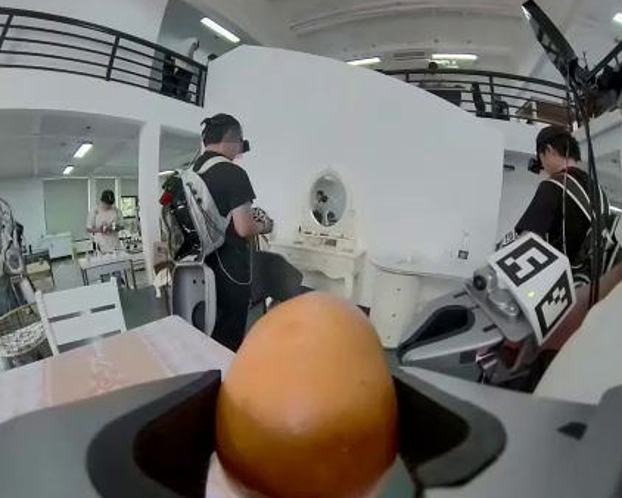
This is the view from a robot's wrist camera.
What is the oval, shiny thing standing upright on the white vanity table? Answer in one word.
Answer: Mirror
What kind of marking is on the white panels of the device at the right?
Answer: Black-and-white square marker patterns
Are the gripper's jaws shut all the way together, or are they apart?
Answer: The jaws are apart, with an object held between them.
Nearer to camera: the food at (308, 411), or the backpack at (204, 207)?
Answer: food
